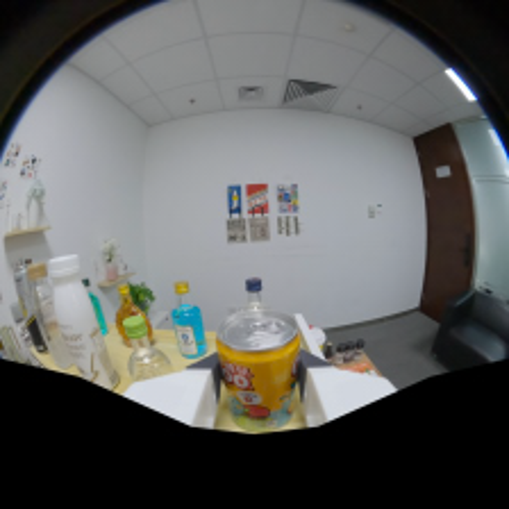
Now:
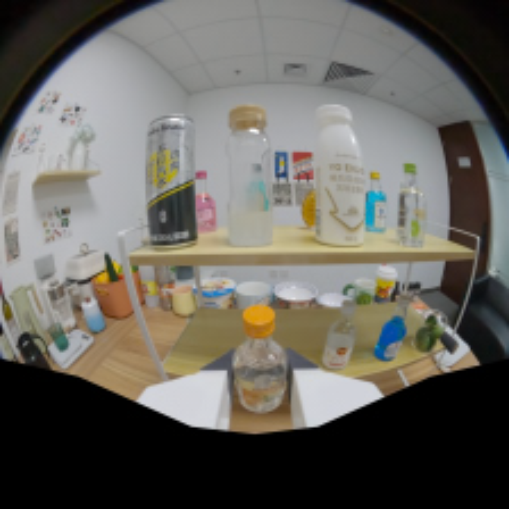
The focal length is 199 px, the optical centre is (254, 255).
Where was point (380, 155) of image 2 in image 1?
[345, 179]
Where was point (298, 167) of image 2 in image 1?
[253, 200]
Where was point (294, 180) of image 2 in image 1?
[248, 215]
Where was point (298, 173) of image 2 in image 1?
[253, 207]
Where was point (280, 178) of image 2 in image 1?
[234, 214]
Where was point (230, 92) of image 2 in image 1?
[188, 122]
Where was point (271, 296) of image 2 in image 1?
hidden
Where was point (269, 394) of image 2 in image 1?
moved
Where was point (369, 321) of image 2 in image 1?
hidden
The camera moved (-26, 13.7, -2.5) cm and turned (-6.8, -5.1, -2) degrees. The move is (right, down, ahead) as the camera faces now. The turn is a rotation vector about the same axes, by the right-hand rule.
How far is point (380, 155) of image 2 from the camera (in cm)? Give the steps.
Match in image 1: (345, 179)
Lens distortion: too large to triangulate
Estimated depth ≈ 166.7 cm
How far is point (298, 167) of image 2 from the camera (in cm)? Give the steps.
Match in image 1: (253, 200)
Lens distortion: too large to triangulate
Estimated depth ≈ 180.2 cm
